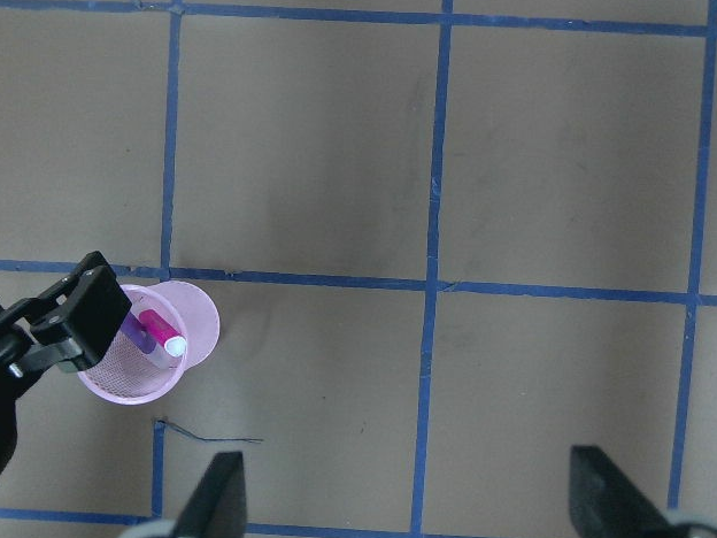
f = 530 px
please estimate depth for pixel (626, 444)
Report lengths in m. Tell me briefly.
Looks like 0.50 meters.
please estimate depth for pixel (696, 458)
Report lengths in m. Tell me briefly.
Looks like 0.49 meters.
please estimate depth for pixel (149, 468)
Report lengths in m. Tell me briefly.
Looks like 0.51 meters.
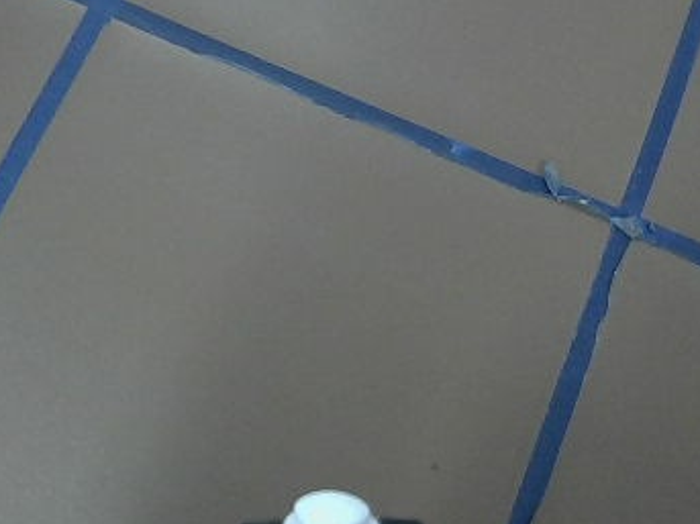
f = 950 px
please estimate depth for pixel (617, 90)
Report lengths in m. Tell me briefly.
Looks like 0.43 meters.
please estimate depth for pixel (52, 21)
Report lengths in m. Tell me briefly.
Looks like 0.40 meters.
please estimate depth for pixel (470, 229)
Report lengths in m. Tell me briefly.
Looks like 0.41 meters.
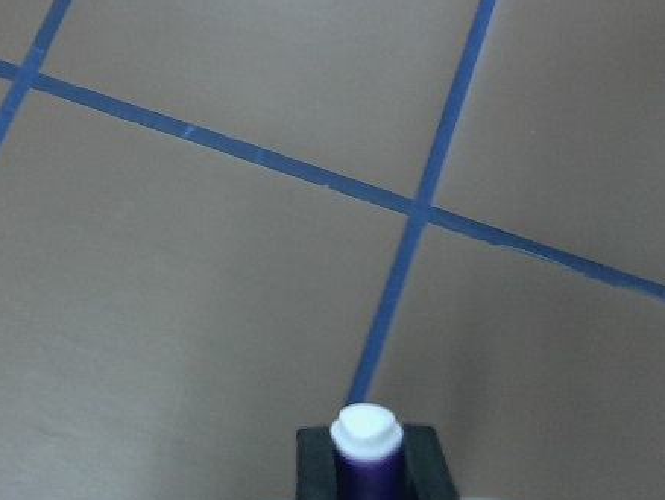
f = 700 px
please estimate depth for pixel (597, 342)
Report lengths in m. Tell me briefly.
Looks like 0.40 meters.
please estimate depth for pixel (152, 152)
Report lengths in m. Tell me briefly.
Looks like 0.40 meters.
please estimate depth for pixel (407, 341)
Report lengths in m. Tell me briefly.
Looks like 0.39 meters.
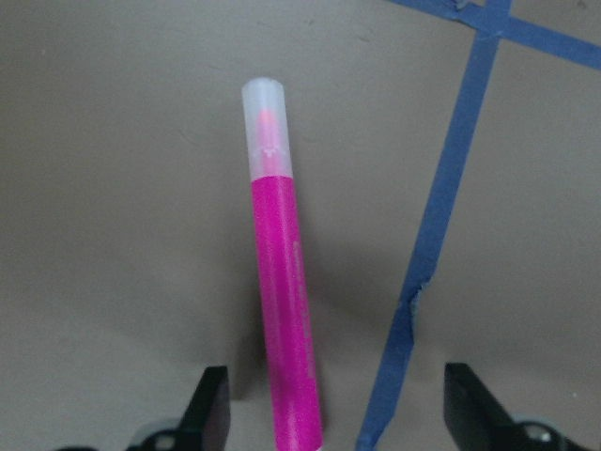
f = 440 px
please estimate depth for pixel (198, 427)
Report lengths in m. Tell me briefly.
Looks like 0.11 meters.
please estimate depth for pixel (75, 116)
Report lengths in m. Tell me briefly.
Looks like 0.17 meters.
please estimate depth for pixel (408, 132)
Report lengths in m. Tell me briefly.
Looks like 0.17 meters.
